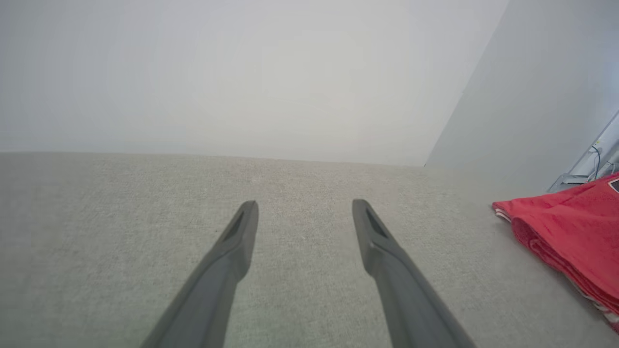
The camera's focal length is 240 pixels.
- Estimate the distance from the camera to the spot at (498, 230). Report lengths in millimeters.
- That's 288 millimetres.
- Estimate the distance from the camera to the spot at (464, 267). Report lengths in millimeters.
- That's 227 millimetres.
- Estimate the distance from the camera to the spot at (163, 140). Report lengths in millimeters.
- That's 474 millimetres.
